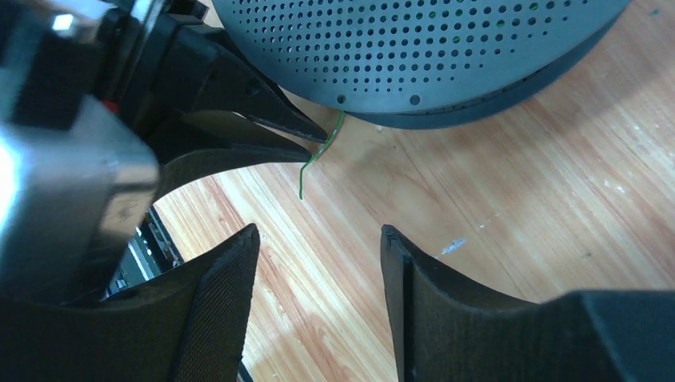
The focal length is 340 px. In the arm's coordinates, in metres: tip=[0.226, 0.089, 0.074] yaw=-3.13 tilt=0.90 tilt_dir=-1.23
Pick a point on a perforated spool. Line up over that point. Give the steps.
Perforated spool: at (408, 56)
Going straight down, the gripper lands at: (364, 218)
Offset right in the picture ~ 0.038 m
Offset up in the picture ~ 0.072 m
Picture right, in the arm's axes = (cos(yaw), sin(yaw)) = (cos(-3.13), sin(-3.13)) = (-1.000, -0.012)
Picture up, in the arm's axes = (-sin(yaw), cos(yaw)) = (0.012, -1.000)
Move = offset right * picture right + offset up * picture up = 0.038 * (-1.000, -0.012) + 0.072 * (0.012, -1.000) = (-0.037, -0.072) m
Goal = tip + move = (0.226, 0.089) + (-0.037, -0.072) = (0.189, 0.017) m
Length of the move = sqrt((-0.037)**2 + (-0.072)**2) = 0.081 m
Lined up to begin with (within 0.02 m)? 0.081 >= 0.02, so no
